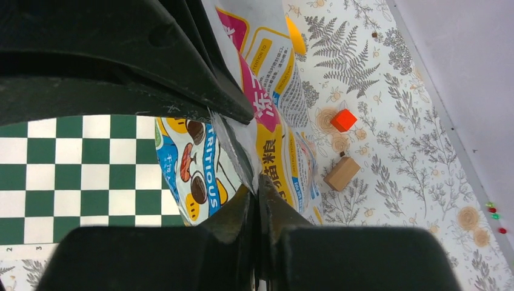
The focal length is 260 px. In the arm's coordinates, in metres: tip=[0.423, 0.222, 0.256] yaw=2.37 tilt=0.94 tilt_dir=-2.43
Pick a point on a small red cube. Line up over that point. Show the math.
Small red cube: at (343, 120)
Spot straight below the gripper: (241, 170)
Offset right in the image ≈ 0.152 m
Offset up in the image ≈ 0.074 m
Image right, in the arm's axes = (cos(yaw), sin(yaw)) = (cos(2.37), sin(2.37)) = (-0.717, 0.697)
Image up, in the arm's axes = (-sin(yaw), cos(yaw)) = (-0.697, -0.717)
Move = offset right × image right + offset up × image up = 0.152 × (-0.717, 0.697) + 0.074 × (-0.697, -0.717) = (-0.161, 0.053) m
Goal = tip + move = (0.423, 0.222) + (-0.161, 0.053) = (0.262, 0.275) m
Distance to move = √((-0.161)² + 0.053²) = 0.169 m
Already lined up (within 0.02 m)? 0.169 ≥ 0.02, so no
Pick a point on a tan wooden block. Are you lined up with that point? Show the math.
Tan wooden block: at (347, 168)
Spot straight below the gripper: (241, 170)
Offset right in the image ≈ 0.157 m
Offset up in the image ≈ 0.003 m
Image right, in the arm's axes = (cos(yaw), sin(yaw)) = (cos(2.37), sin(2.37)) = (-0.717, 0.697)
Image up, in the arm's axes = (-sin(yaw), cos(yaw)) = (-0.697, -0.717)
Move = offset right × image right + offset up × image up = 0.157 × (-0.717, 0.697) + 0.003 × (-0.697, -0.717) = (-0.115, 0.107) m
Goal = tip + move = (0.423, 0.222) + (-0.115, 0.107) = (0.308, 0.329) m
Distance to move = √((-0.115)² + 0.107²) = 0.157 m
Lined up (within 0.02 m)? 0.157 ≥ 0.02, so no
